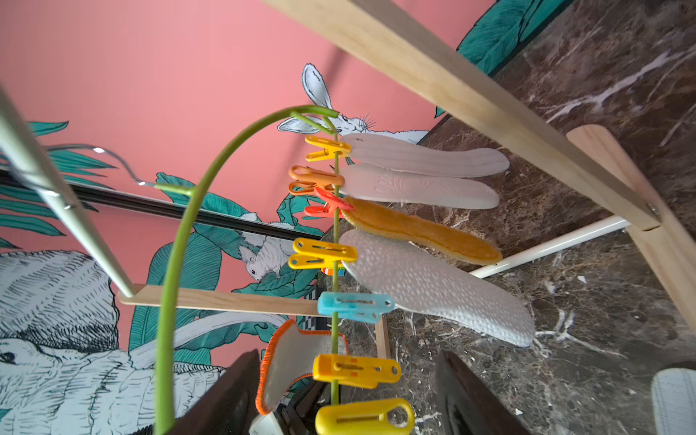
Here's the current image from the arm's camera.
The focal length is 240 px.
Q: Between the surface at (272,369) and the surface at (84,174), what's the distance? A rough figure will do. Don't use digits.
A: eighty-three centimetres
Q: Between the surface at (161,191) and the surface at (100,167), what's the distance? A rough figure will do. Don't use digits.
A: fourteen centimetres
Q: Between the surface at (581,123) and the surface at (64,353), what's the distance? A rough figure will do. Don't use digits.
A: one hundred eight centimetres
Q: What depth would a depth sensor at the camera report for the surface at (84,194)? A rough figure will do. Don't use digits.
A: seventy centimetres
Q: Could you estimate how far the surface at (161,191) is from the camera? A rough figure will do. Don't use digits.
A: seventy-five centimetres
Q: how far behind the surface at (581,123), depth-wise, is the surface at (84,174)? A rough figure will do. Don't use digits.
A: thirty-eight centimetres
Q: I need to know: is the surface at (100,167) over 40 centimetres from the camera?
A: yes
